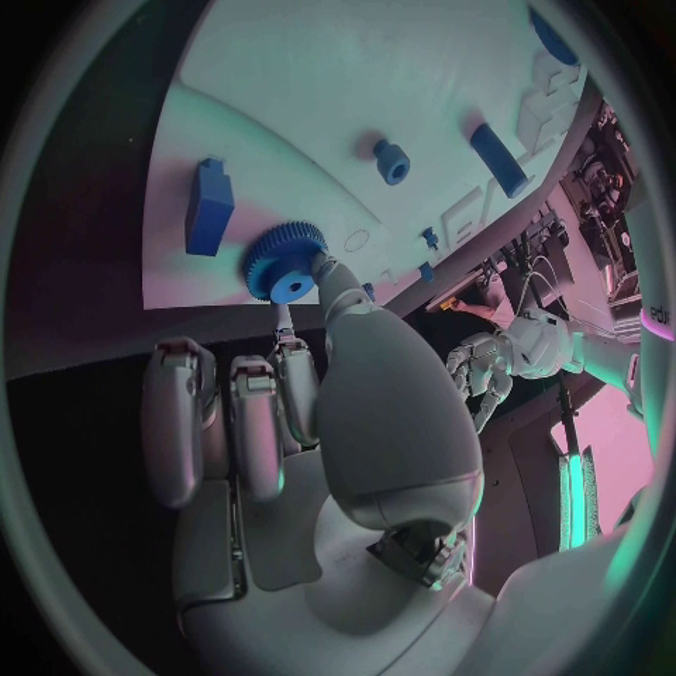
So how far away from us is the gear near [282, 268] in this picture?
Answer: 0.109m
Camera-wise, the point at [341, 192] or the point at [247, 166], which is closer?
Answer: the point at [247, 166]
Depth estimate for the blue block near [209, 207], please.
Answer: 0.046m
Find the distance between the point at [268, 171] and the camera.
Answer: 0.068m
State how much farther from the camera the point at [440, 231] is than the point at [254, 275].
Answer: 0.090m
